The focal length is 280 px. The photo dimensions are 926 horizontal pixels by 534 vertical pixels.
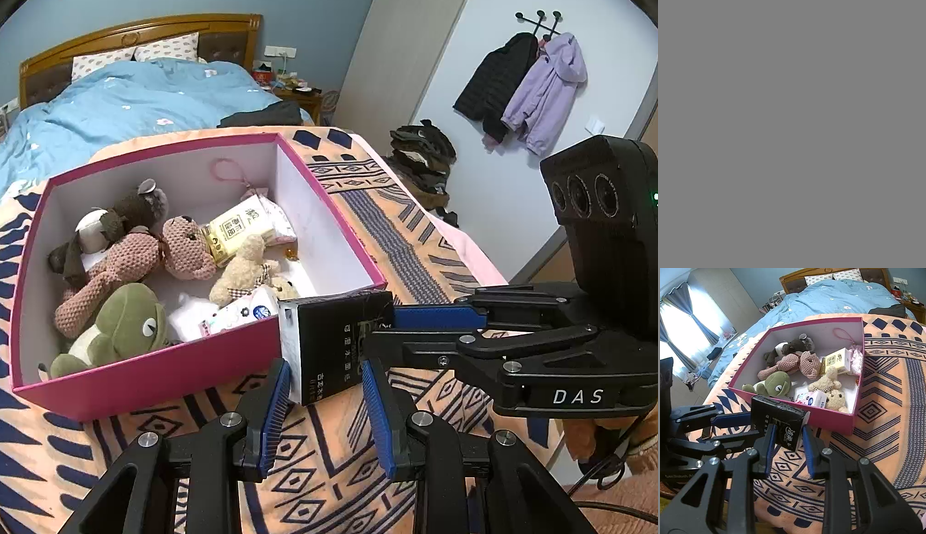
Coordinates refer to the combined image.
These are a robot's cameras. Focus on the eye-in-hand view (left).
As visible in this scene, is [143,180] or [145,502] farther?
[143,180]

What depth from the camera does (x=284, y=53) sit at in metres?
1.717

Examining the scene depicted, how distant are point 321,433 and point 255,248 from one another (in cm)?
18.5

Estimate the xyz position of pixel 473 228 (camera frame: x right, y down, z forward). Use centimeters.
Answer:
(84.3, -24.2, 150.6)

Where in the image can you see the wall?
(482, 29)

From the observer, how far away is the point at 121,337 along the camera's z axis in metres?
0.174

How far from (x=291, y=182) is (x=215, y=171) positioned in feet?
0.320

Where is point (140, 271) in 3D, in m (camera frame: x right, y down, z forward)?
(-0.168, -0.001, 0.212)

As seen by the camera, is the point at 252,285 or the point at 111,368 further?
the point at 252,285

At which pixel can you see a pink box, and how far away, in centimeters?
(157, 375), 15.2 centimeters

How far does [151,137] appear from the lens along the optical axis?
425mm

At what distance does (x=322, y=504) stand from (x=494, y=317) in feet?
0.668

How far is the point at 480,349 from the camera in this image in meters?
0.092

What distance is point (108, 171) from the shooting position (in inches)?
9.12

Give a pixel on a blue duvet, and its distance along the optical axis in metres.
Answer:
[134, 105], 0.821 metres

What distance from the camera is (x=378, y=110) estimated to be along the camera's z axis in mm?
1893

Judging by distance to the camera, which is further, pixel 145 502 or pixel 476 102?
pixel 476 102

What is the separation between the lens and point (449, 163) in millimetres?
1516

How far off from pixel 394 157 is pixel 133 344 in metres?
1.635

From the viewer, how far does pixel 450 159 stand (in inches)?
57.95

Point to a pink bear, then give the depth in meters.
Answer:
[144,260], 0.214 meters

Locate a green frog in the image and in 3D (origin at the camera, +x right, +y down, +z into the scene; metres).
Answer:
(120, 324), at (-0.164, 0.041, 0.175)
